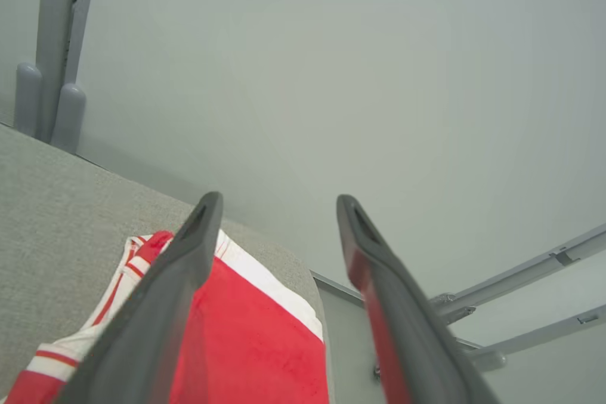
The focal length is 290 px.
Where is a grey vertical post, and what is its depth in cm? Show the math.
Pixel: (49, 21)
Opposite edges: (36, 56), (65, 58)
Size in pixels = sqrt((65 - 36)^2 + (58 - 56)^2) = 29 px
Real size ≈ 4.5 cm
Depth = focal length * real size / size in pixels = 290 * 4.5 / 29 = 45.0 cm
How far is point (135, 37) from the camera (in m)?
0.426
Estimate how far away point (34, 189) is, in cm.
22.9
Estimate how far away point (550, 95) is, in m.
0.449
